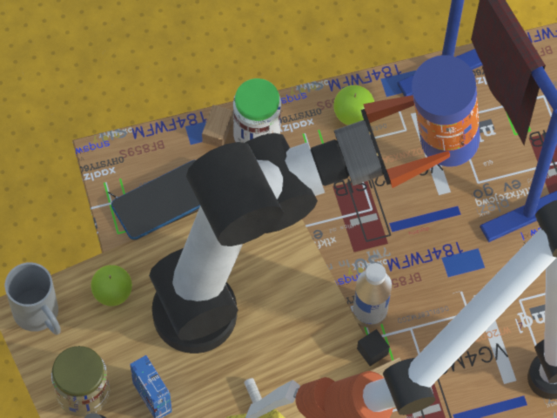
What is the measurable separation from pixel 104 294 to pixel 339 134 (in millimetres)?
470

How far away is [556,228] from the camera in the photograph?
8.180 ft

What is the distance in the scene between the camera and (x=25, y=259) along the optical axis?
13.318ft

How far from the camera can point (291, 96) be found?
329.5 centimetres

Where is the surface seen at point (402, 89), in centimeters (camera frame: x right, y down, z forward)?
(20.3, -19.6, 329.1)

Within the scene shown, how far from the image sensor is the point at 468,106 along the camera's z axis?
2.755 metres

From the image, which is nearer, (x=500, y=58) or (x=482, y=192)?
(x=500, y=58)

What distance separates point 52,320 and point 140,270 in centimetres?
19.1

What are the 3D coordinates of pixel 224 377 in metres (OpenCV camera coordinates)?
(-0.082, 0.258, 3.088)

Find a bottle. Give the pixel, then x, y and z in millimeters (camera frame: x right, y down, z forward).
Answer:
(372, 296), at (140, 131, 3018)

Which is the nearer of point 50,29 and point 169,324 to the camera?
point 169,324

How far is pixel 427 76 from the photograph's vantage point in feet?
9.072

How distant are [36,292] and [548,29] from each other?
0.956 meters

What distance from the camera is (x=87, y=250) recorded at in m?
4.069

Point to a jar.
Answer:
[256, 110]

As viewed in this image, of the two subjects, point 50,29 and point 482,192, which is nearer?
point 482,192

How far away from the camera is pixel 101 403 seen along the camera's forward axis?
3.039 meters

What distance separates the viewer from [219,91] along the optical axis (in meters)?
4.224

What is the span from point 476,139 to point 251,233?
0.373 m
